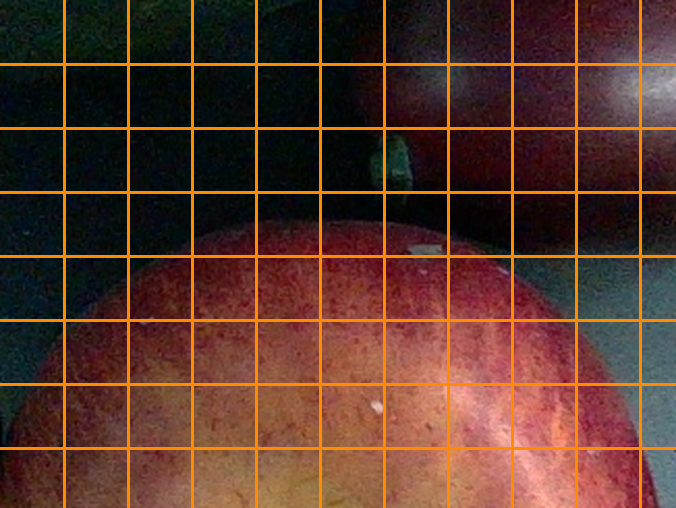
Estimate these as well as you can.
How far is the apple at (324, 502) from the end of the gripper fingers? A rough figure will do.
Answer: about 3cm
